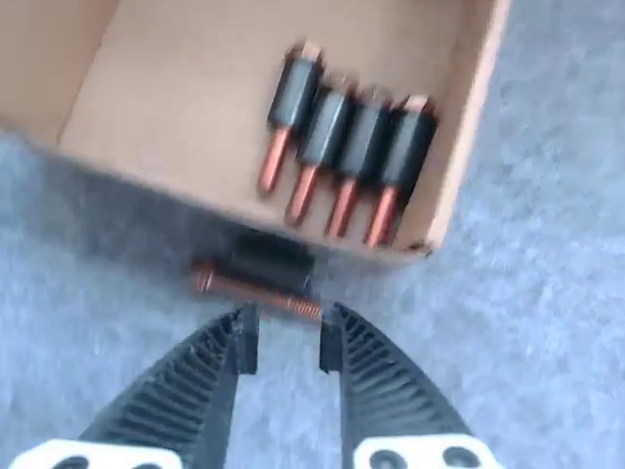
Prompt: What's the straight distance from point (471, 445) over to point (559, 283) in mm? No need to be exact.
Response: Approx. 145 mm.

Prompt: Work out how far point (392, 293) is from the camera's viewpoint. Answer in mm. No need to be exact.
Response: Approx. 203 mm.

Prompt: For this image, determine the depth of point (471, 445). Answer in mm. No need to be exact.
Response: Approx. 79 mm.

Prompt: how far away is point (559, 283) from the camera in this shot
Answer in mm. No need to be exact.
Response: Approx. 198 mm.

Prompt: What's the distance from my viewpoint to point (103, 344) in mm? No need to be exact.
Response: Approx. 206 mm.

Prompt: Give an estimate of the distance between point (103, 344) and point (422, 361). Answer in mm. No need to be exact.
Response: Approx. 147 mm.

